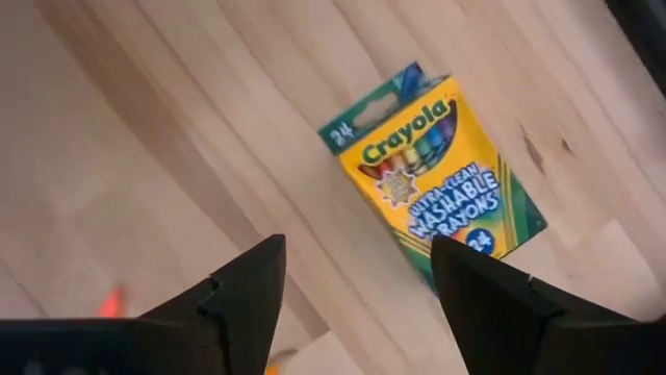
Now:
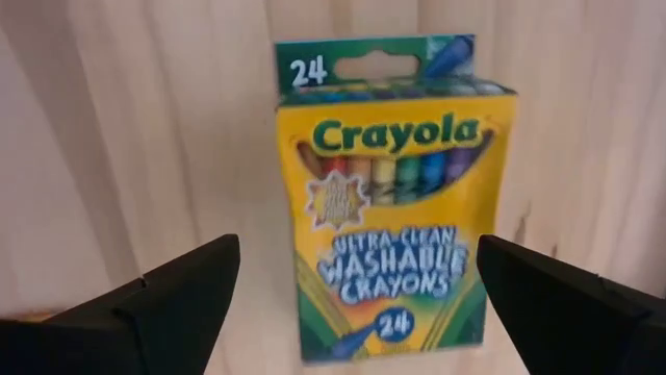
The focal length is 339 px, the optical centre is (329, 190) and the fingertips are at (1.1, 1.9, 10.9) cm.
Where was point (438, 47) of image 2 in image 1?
[401, 79]
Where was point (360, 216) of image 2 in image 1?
[414, 187]
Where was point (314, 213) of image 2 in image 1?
[388, 199]
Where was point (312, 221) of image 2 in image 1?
[390, 205]
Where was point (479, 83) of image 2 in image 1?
[432, 82]
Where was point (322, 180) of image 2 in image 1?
[381, 179]
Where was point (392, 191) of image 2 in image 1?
[423, 163]
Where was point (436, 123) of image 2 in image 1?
[420, 114]
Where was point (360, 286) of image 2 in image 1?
[442, 229]
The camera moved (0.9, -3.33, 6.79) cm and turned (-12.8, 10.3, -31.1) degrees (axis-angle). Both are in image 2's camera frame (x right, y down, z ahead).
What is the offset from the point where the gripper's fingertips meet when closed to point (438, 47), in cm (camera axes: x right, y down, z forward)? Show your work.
Match in image 1: (401, 79)
Lens distortion: small
Corrected for the turn = (401, 79) rotated by (12.8, -10.3, 31.1) degrees = (415, 39)
Disparity in x = 415 - 438 = -23 px
Pixels from centre = 415 - 329 = 86 px
Depth = (focal length × move right - pixels from centre × move ahead) / disparity = (339 × 0.9 - 86 × 6.79) / (-23) = (305.1 - 583.94) / (-23) = -278.84 / (-23) = 12.1 cm
Right of the camera = (x - centre x) × depth / focal length = (438 - 329) × 12.1 / 339 = 3.9 cm
Down from the camera = (y - centre y) × depth / focal length = (47 - 190) × 12.1 / 339 = -5.1 cm
Offset = (right, down, depth) - fingertips = (3.9, -5.1, 12.1) - (1.1, 1.9, 10.9) = (2.8, -7.0, 1.2) cm
Would closing now pinch that exact spot? no
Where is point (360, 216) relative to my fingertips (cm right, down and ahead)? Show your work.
Match in image 1: (414, 187)
Lens distortion: small
Corrected for the turn = (414, 187) rotated by (12.8, -10.3, 31.1) degrees = (364, 143)
Disparity in y = 143 - 216 = -73 px
Pixels from centre = 143 - 190 = -47 px
Depth = (focal length × move down - pixels from centre × move ahead) / disparity = (339 × (-3.33) - (-47) × 6.79) / (-73) = (-1128.87 - (-319.13)) / (-73) = -809.74 / (-73) = 11.1 cm
Right of the camera = (x - centre x) × depth / focal length = (360 - 329) × 11.1 / 339 = 1.0 cm
Down from the camera = (y - centre y) × depth / focal length = (216 - 190) × 11.1 / 339 = 0.9 cm
Offset = (right, down, depth) - fingertips = (1.0, 0.9, 11.1) - (1.1, 1.9, 10.9) = (-0.1, -1.0, 0.2) cm
Would closing now pinch that exact spot? maybe
